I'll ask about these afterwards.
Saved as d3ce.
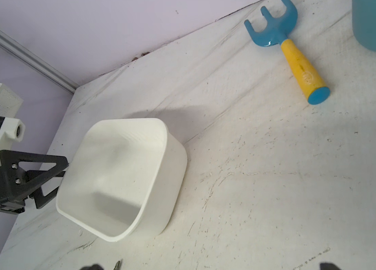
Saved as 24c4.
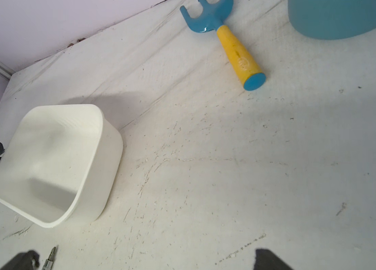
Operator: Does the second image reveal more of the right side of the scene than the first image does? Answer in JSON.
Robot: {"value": "yes"}
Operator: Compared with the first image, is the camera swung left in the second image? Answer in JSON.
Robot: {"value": "no"}
